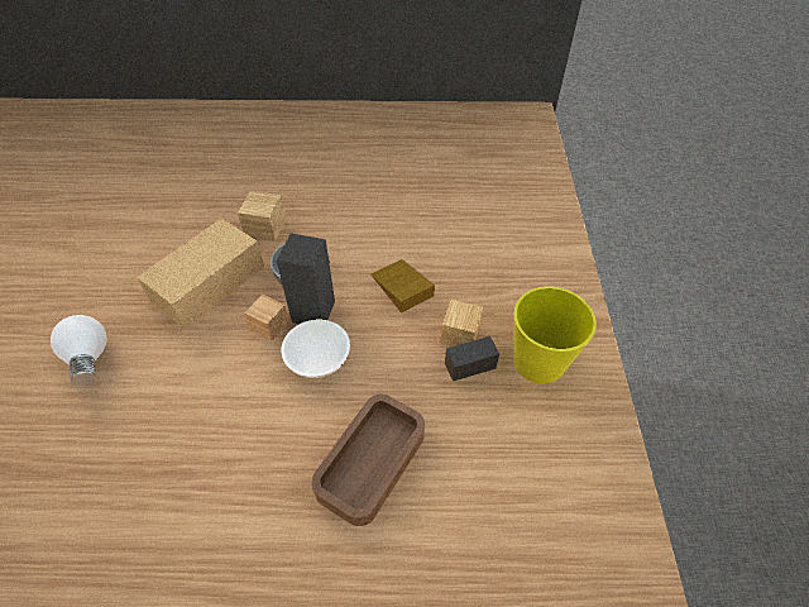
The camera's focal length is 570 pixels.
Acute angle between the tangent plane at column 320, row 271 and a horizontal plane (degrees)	90
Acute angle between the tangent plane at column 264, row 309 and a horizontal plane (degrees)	0
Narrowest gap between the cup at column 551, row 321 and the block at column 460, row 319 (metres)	0.043
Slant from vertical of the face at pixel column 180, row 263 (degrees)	90
